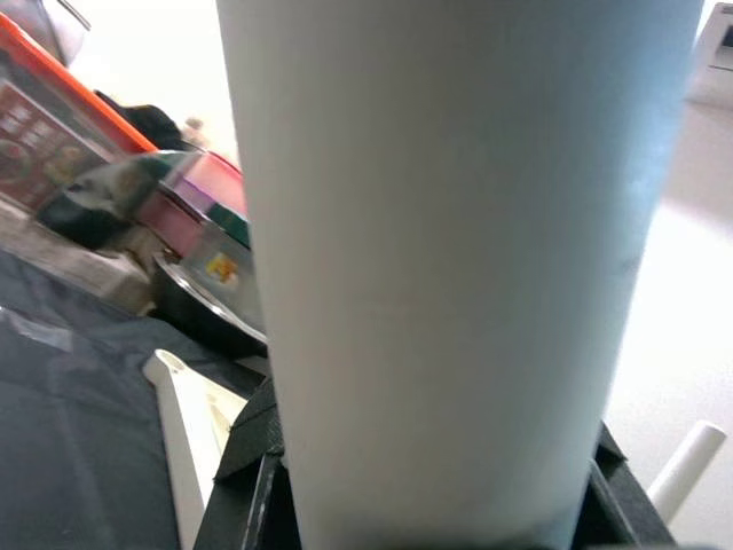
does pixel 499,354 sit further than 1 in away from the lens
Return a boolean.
True
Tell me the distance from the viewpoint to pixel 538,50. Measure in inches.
~1.6 in.
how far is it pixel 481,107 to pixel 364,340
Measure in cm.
~2.6 cm.
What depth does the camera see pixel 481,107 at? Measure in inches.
~1.7 in.
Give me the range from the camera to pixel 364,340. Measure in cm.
~5.1 cm.
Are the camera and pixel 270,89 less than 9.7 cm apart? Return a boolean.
True
